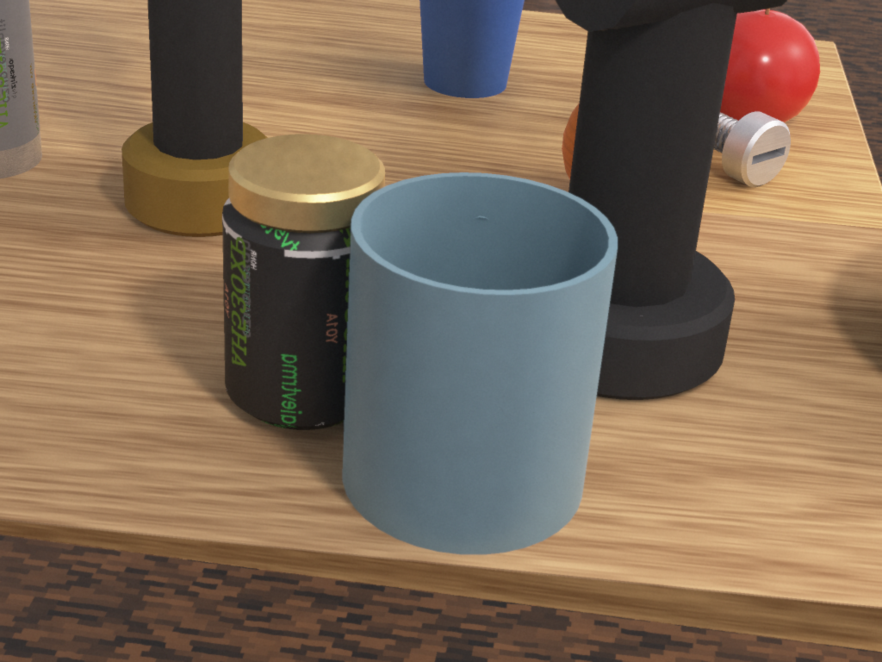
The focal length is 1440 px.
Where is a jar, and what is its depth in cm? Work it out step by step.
Position in the image: (291, 275)
Edges: (264, 422), (313, 135)
Size in the image = sqrt((313 - 264)^2 + (422 - 135)^2) = 291 px
Real size ≈ 11.0 cm
Distance = focal length * real size / size in the image = 1440 * 11.0 / 291 = 54.4 cm
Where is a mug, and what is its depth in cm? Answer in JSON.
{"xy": [472, 363], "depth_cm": 45.9}
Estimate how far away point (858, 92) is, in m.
3.015
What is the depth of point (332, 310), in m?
0.525
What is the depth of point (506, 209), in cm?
52.5
